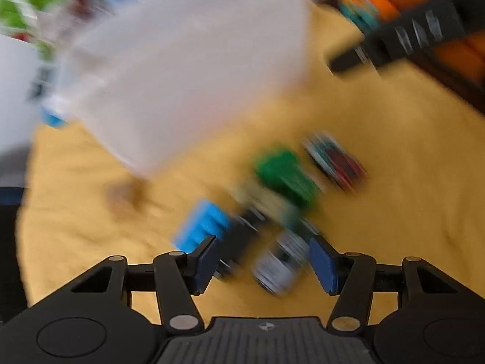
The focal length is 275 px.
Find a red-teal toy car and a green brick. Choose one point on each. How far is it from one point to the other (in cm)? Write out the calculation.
Red-teal toy car: pixel (336, 162), depth ~ 23.2 cm
Green brick: pixel (286, 176), depth ~ 22.6 cm
Difference in the image plane ~ 4.5 cm
Depth difference = 23.2 - 22.6 = 0.6 cm
Straight-line distance = sqrt(difference in the image plane**2 + depth difference**2) = sqrt(4.5**2 + 0.6**2) = 4.5 cm
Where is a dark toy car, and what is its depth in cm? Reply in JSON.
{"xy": [239, 245], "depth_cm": 20.9}
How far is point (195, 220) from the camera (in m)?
0.21
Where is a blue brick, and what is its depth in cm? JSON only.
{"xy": [202, 225], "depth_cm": 21.1}
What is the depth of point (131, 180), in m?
0.25
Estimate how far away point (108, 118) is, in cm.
19.1
